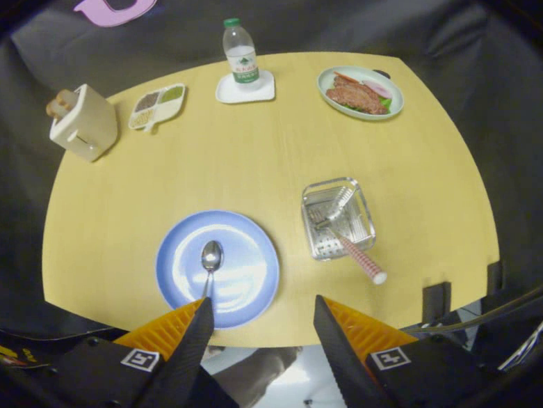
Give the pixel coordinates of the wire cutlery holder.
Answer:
(315, 221)

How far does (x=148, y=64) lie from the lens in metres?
0.55

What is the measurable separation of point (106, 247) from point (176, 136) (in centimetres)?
30.9

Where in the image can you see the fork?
(350, 238)

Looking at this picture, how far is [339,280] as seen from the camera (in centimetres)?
31.0

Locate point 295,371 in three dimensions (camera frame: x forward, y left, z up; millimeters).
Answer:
(758, -111, -866)

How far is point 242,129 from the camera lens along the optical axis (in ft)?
1.44

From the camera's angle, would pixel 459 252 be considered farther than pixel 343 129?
No

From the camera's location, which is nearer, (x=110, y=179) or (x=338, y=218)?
(x=338, y=218)

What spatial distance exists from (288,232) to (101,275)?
0.39 m

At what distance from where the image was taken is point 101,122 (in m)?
0.41

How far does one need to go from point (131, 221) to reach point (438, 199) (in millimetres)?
582

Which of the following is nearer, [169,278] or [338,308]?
[338,308]

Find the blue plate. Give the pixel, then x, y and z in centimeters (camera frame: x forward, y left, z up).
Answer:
(188, 274), at (32.9, 13.2, -12.7)

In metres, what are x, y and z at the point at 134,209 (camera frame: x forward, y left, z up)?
(0.390, 0.268, -0.009)

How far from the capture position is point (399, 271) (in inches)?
11.89

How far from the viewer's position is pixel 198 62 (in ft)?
1.95

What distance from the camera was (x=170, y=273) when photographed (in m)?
0.33

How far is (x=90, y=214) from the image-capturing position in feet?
1.30

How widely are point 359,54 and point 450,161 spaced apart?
1.616 feet
